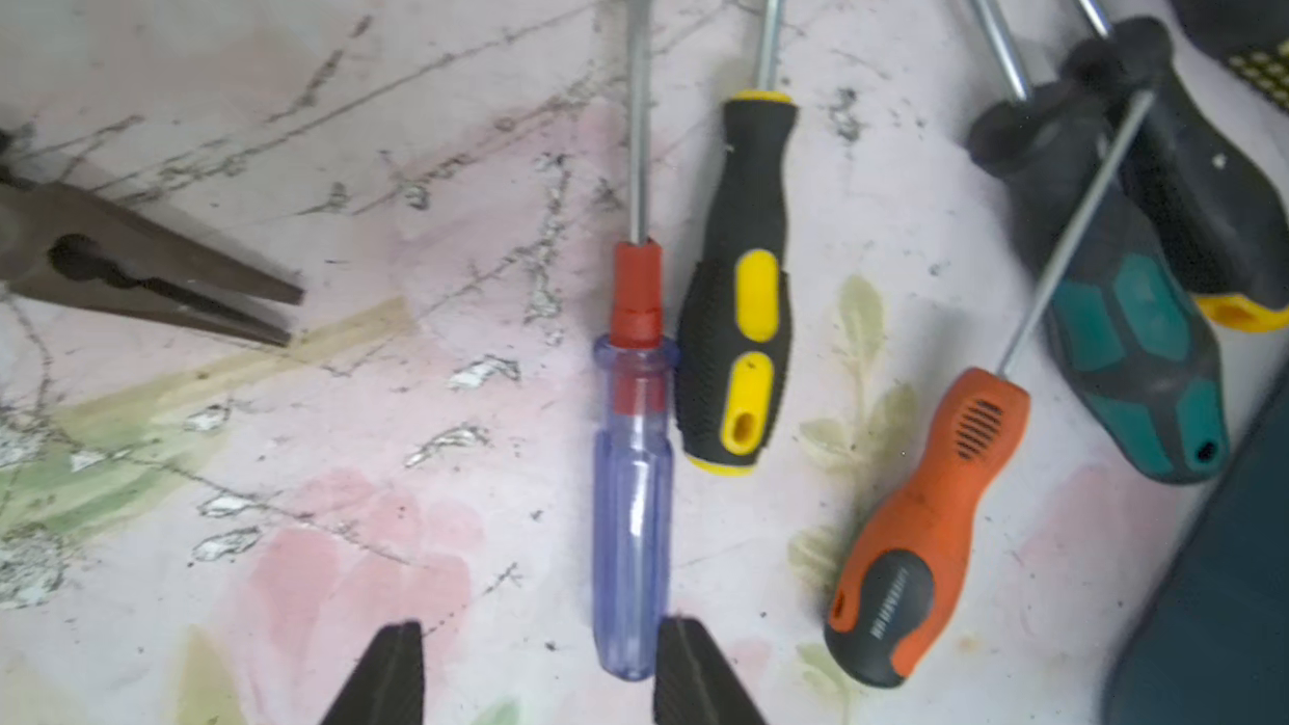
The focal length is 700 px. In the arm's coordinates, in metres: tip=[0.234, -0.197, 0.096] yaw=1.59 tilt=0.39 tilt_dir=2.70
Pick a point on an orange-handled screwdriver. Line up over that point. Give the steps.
Orange-handled screwdriver: at (902, 574)
Where the gripper would land: (482, 439)
Offset right in the picture ≈ 0.105 m
Offset up in the picture ≈ -0.033 m
Picture right, in the arm's axes = (cos(yaw), sin(yaw)) = (cos(1.59), sin(1.59)) = (-0.019, 1.000)
Picture up, in the arm's axes = (-sin(yaw), cos(yaw)) = (-1.000, -0.019)
Move = offset right × picture right + offset up × picture up = 0.105 × (-0.019, 1.000) + (-0.033) × (-1.000, -0.019) = (0.031, 0.106) m
Target = tip + move = (0.234, -0.197) + (0.031, 0.106) = (0.265, -0.091) m
Distance to move = √(0.031² + 0.106²) = 0.110 m
Already lined up (within 0.02 m)? 0.110 ≥ 0.02, so no
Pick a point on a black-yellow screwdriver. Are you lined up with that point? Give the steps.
Black-yellow screwdriver: at (735, 327)
Where the gripper would land: (482, 439)
Offset right in the picture ≈ 0.056 m
Offset up in the picture ≈ 0.031 m
Picture right, in the arm's axes = (cos(yaw), sin(yaw)) = (cos(1.59), sin(1.59)) = (-0.019, 1.000)
Picture up, in the arm's axes = (-sin(yaw), cos(yaw)) = (-1.000, -0.019)
Move = offset right × picture right + offset up × picture up = 0.056 × (-0.019, 1.000) + 0.031 × (-1.000, -0.019) = (-0.032, 0.055) m
Target = tip + move = (0.234, -0.197) + (-0.032, 0.055) = (0.202, -0.142) m
Distance to move = √((-0.032)² + 0.055²) = 0.064 m
Lined up (within 0.02 m)? 0.064 ≥ 0.02, so no
